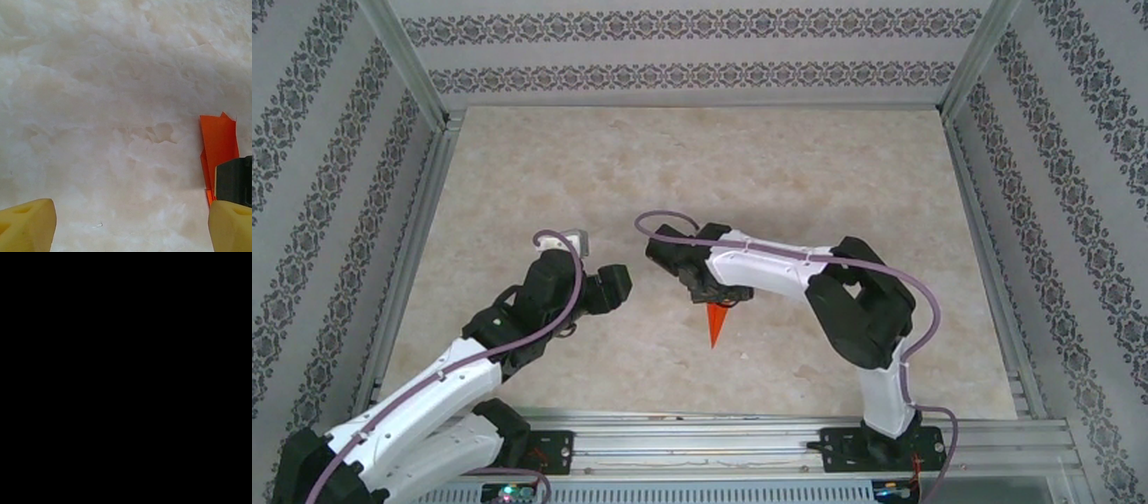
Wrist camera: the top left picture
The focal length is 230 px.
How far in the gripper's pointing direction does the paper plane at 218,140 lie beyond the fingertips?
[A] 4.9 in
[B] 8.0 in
[B] 8.0 in
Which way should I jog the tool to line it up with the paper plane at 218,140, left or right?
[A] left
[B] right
[B] right
